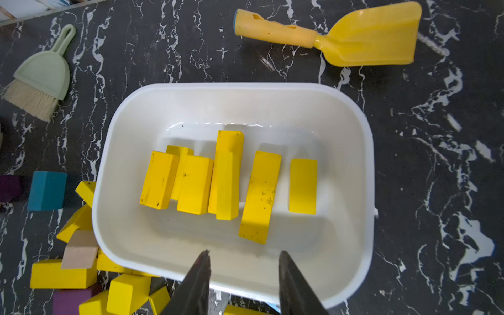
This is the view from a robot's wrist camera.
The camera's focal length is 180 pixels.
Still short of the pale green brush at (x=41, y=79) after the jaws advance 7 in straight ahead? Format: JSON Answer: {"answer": true}
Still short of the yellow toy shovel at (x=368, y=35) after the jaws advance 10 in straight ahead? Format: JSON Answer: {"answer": false}
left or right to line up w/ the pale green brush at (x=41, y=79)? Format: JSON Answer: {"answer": "left"}
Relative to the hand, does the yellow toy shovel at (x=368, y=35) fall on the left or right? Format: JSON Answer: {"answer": "right"}
